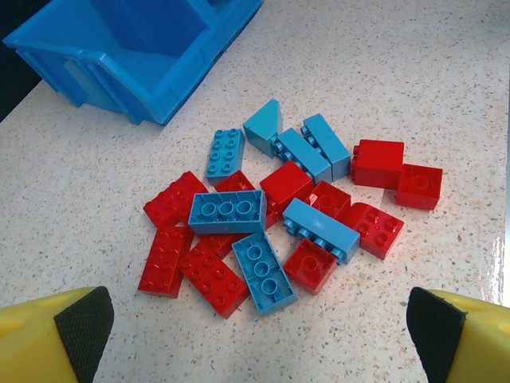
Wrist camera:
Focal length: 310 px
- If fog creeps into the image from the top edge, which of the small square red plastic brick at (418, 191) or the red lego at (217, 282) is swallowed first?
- the small square red plastic brick
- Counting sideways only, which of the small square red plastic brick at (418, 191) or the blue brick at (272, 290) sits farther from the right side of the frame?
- the blue brick
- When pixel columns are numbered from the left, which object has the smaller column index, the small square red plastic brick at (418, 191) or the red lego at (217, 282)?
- the red lego
